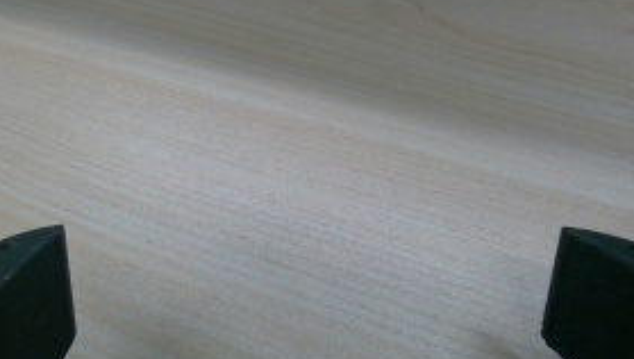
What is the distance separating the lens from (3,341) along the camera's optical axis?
0.064 meters

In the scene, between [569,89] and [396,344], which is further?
[569,89]

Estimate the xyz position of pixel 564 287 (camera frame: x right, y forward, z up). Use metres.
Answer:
(0.045, 0.095, -0.020)

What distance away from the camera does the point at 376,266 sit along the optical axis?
15.1cm

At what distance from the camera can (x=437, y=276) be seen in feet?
0.492

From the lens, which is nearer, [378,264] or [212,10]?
[378,264]

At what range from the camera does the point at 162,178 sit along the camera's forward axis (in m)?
0.171

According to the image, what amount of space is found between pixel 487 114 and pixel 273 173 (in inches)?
3.18

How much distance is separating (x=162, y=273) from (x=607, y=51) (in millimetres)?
188

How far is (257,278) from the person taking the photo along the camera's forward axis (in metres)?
0.149

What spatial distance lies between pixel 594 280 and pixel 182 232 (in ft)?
0.374

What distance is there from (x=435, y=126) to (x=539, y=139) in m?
0.035

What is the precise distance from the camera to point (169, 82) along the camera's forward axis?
0.199 metres

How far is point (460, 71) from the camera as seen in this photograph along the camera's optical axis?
201mm

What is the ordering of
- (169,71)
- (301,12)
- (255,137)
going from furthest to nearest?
1. (301,12)
2. (169,71)
3. (255,137)

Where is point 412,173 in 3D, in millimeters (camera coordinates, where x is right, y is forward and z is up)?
(31, 172, 2)

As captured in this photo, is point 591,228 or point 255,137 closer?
point 591,228

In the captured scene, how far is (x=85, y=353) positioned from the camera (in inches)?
5.27

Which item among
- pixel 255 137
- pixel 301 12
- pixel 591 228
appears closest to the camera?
pixel 591 228

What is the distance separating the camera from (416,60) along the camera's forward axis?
20.5 cm

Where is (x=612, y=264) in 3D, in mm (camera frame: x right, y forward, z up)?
(47, 85, -14)

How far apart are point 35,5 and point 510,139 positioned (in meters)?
0.223
